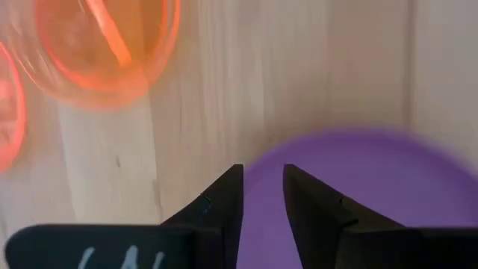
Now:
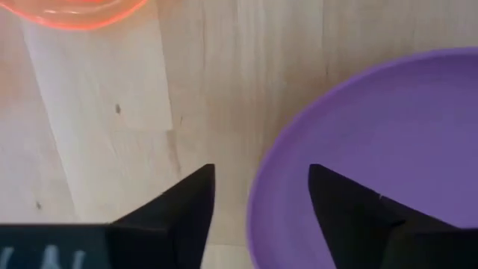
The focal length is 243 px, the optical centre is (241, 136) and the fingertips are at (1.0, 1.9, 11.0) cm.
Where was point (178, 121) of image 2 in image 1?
[161, 173]
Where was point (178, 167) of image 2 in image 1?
[161, 209]
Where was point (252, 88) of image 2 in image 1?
[216, 149]
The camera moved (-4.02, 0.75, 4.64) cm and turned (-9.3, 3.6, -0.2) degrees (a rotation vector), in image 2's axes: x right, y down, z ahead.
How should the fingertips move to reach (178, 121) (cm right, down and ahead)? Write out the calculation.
In image 1: (161, 173)
Lens distortion: small
Without the rotation = (161, 173) rotated by (9.3, -3.6, 0.2) degrees = (145, 133)
Disparity in x = 145 - 178 = -33 px
Pixels from centre = 145 - 241 = -96 px
Depth = (focal length × move right - pixels from centre × move ahead) / disparity = (243 × (-4.02) - (-96) × 4.64) / (-33) = (-976.86 - (-445.44)) / (-33) = -531.42 / (-33) = 16.1 cm
Right of the camera = (x - centre x) × depth / focal length = (178 - 241) × 16.1 / 243 = -4.2 cm
Down from the camera = (y - centre y) × depth / focal length = (121 - 136) × 16.1 / 243 = -1.0 cm
Offset = (right, down, depth) - fingertips = (-4.2, -1.0, 16.1) - (1.0, 1.9, 11.0) = (-5.2, -2.9, 5.1) cm
Between the fingers? no
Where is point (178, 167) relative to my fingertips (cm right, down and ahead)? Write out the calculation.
In image 1: (161, 209)
Lens distortion: small
Without the rotation = (161, 209) rotated by (9.3, -3.6, 0.2) degrees = (147, 168)
Disparity in x = 147 - 178 = -31 px
Pixels from centre = 147 - 241 = -94 px
Depth = (focal length × move right - pixels from centre × move ahead) / disparity = (243 × (-4.02) - (-94) × 4.64) / (-31) = (-976.86 - (-436.16)) / (-31) = -540.7 / (-31) = 17.4 cm
Right of the camera = (x - centre x) × depth / focal length = (178 - 241) × 17.4 / 243 = -4.5 cm
Down from the camera = (y - centre y) × depth / focal length = (167 - 136) × 17.4 / 243 = 2.2 cm
Offset = (right, down, depth) - fingertips = (-4.5, 2.2, 17.4) - (1.0, 1.9, 11.0) = (-5.5, 0.3, 6.4) cm
Between the fingers? no
